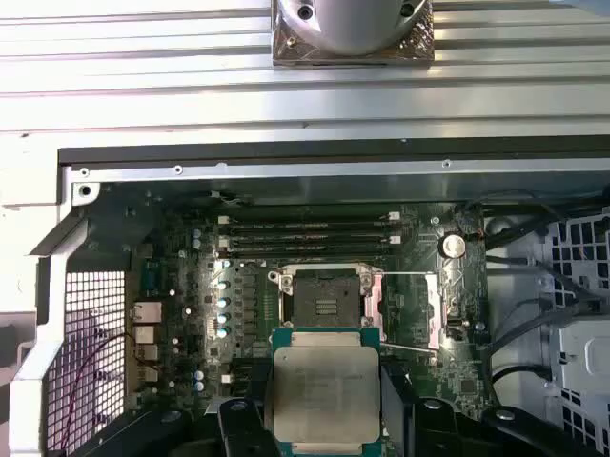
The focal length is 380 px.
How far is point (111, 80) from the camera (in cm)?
37.4
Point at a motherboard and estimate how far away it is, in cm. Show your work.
Pixel: (233, 271)
Opposite edges: (133, 308), (487, 310)
Size in the image = √((487 - 133)² + (310 - 308)²) = 354 px
Real size ≈ 30.2 cm
Distance from the camera = focal length · real size / size in the image = 380 · 30.2 / 354 = 32.4 cm
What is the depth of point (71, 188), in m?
0.20
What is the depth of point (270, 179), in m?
0.20
